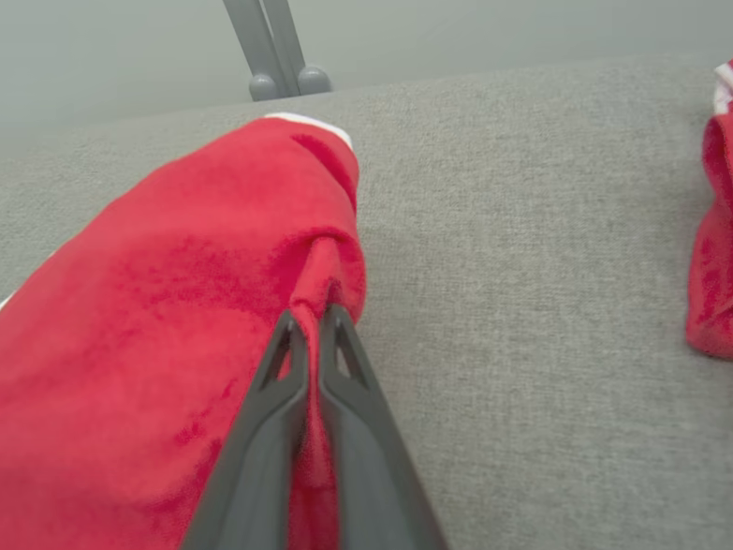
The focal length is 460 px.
- Tell me the distance from the viewpoint to pixel [685, 437]. I need it in inches. Leave out the unit.
= 5.4
- How far away from the viewer does pixel [69, 125] sit? I need it in inches. Leave out the unit.
= 27.9
- I want to know how far pixel [69, 125] is from pixel [521, 293]. I need it in inches. Leave out the unit.
= 31.8
- How far is pixel [521, 293] from where the picture was taken? I need it in inches. Leave out the unit.
= 6.8
- Depth estimate for pixel [646, 360], please. I need it in inches. Leave out the unit.
= 6.0
- please estimate depth for pixel [395, 103]
I need it in inches. Leave out the unit.
= 10.7
- Find the distance between pixel [716, 537] and the camera. I need it in inches. Leave out the unit.
= 4.8
- what depth is pixel [485, 394] at
I need it in inches. Leave out the unit.
= 5.9
